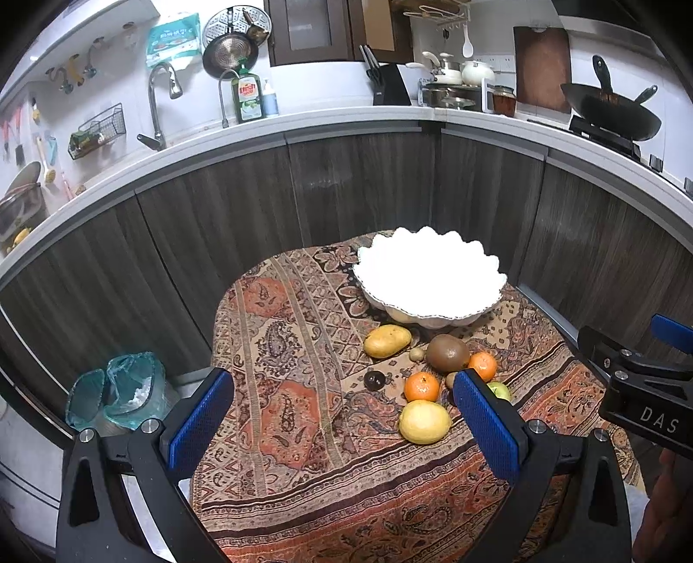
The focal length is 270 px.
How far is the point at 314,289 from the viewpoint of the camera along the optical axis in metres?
0.539

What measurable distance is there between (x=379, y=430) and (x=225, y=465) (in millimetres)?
208

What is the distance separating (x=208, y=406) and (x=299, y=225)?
0.668 m

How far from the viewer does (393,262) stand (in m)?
0.556

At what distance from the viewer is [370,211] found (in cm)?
76.1

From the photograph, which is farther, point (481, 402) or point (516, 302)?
point (516, 302)

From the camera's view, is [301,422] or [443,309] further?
[443,309]

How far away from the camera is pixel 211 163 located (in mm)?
515

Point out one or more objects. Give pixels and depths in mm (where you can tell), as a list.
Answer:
- knife block (390, 87): 905 mm
- white scalloped bowl (428, 272): 543 mm
- sink tap (153, 104): 615 mm
- teal bag (120, 394)

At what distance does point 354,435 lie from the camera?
302 mm

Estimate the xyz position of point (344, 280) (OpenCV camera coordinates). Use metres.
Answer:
(0.004, -0.027, 0.555)

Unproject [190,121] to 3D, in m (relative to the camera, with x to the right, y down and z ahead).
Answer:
(-0.625, -0.707, 0.785)

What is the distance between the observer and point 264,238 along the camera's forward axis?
68.8 cm

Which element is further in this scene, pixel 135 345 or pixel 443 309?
pixel 135 345

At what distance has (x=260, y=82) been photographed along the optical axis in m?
0.762

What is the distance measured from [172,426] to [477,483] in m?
0.326

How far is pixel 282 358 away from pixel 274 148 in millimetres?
479

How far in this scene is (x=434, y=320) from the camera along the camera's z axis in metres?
0.370
